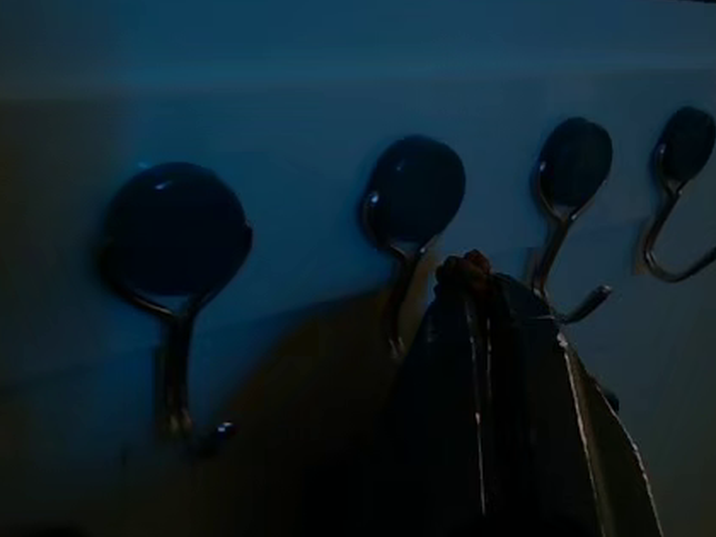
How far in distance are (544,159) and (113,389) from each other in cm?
8.9

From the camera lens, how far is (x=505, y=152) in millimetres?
130

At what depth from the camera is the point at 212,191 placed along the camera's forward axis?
93 millimetres

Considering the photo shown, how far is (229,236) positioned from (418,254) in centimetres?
3.5

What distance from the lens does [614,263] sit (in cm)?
16.9

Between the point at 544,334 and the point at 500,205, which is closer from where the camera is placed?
the point at 544,334

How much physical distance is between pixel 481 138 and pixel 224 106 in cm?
5.1

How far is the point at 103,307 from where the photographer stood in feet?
0.307

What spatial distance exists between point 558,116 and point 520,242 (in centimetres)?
2.7

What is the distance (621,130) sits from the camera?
15.2cm

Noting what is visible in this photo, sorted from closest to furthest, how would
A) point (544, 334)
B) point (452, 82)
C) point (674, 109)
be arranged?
point (544, 334), point (452, 82), point (674, 109)

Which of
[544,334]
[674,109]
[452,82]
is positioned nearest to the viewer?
[544,334]

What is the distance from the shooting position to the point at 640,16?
14.3cm

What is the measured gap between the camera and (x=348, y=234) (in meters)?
0.113

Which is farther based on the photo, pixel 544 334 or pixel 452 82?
pixel 452 82

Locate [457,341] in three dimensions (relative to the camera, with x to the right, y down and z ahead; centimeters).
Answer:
(1.2, 0.9, 8.3)

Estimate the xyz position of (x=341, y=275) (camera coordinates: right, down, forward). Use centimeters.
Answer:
(-0.2, 0.1, 11.5)

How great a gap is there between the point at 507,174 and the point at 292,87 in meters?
0.052

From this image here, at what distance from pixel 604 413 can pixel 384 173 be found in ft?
0.165

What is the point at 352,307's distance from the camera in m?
0.119

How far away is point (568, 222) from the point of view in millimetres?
149

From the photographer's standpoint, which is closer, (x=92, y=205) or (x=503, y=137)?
(x=92, y=205)

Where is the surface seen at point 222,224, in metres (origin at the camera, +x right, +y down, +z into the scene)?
(-0.018, -0.006, 0.095)
